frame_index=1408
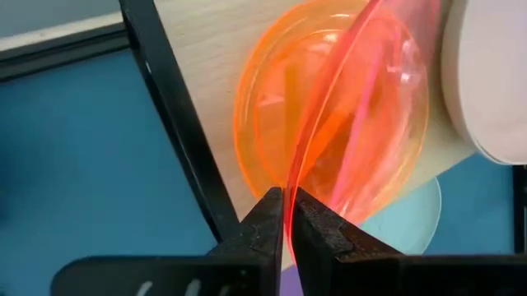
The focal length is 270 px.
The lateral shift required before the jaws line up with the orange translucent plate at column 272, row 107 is 6mm to the left.
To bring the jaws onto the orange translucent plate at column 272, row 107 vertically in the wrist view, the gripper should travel 25mm up.
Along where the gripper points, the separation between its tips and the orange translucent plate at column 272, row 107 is 65mm.
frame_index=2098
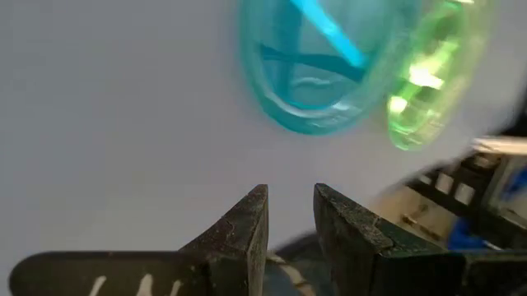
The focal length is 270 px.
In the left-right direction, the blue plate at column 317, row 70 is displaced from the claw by 26mm to the right.
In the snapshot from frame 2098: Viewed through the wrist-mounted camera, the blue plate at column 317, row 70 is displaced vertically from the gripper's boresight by 45mm up.
